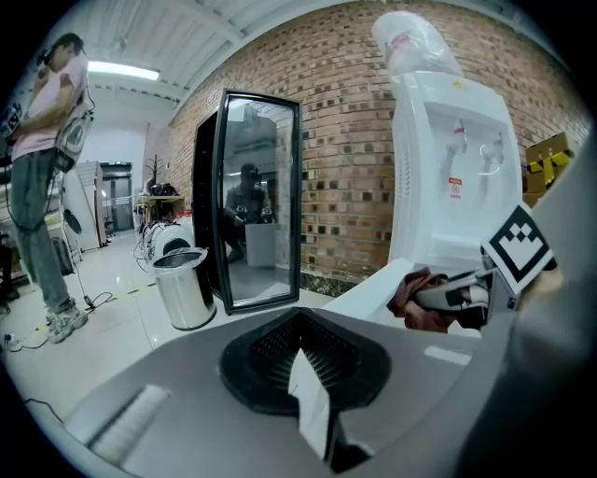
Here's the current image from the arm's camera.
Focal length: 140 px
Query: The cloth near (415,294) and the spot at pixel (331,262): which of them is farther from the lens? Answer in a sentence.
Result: Given the cloth near (415,294) and the spot at pixel (331,262), the farther one from the lens is the spot at pixel (331,262).
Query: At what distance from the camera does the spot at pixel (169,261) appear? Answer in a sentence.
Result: Measured from the camera, the spot at pixel (169,261) is 20.4 inches away.
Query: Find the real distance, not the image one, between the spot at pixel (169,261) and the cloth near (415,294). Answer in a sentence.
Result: The straight-line distance between the spot at pixel (169,261) and the cloth near (415,294) is 33.6 inches.
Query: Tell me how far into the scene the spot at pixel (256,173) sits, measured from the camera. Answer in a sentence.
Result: From the viewpoint of this photo, the spot at pixel (256,173) is 21.5 inches away.
